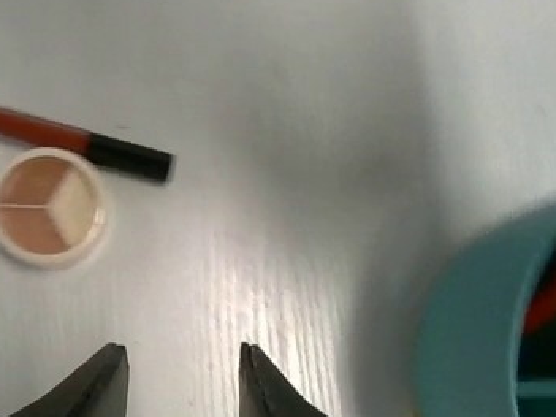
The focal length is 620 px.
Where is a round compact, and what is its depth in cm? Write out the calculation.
Location: (46, 202)
Edge pixels: (22, 261), (75, 156)
Apparent size = √((75 − 22)² + (261 − 156)²) = 118 px
Actual size ≈ 4.8 cm
Depth = focal length × actual size ÷ apparent size = 620 × 4.8 ÷ 118 = 25.2 cm
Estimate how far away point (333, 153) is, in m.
0.289
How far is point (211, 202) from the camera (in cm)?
27.9
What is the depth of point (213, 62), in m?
0.285
